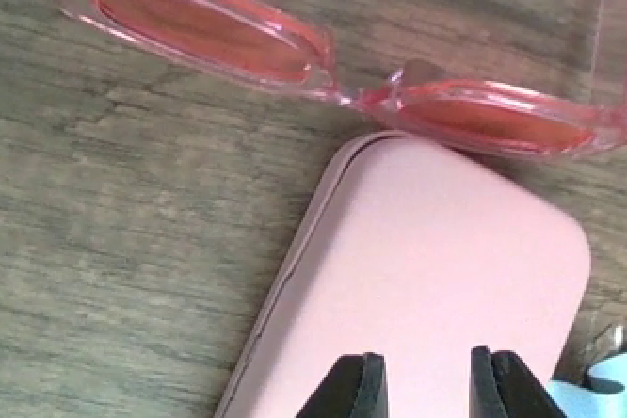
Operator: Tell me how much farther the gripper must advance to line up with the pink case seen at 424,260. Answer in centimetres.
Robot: 7.4
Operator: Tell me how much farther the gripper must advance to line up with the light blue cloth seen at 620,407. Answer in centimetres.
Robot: 8.0
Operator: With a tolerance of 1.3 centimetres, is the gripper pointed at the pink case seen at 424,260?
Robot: No.
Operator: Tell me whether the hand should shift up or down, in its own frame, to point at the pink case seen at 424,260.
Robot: down
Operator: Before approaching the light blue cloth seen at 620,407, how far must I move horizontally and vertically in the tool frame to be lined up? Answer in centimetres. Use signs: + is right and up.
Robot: [5.3, -8.4]
